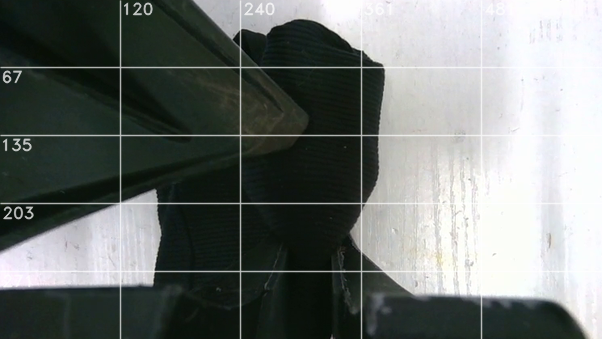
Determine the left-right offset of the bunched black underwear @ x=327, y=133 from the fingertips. Right: 5 millimeters
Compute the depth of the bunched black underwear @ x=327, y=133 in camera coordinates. Around 105 millimeters
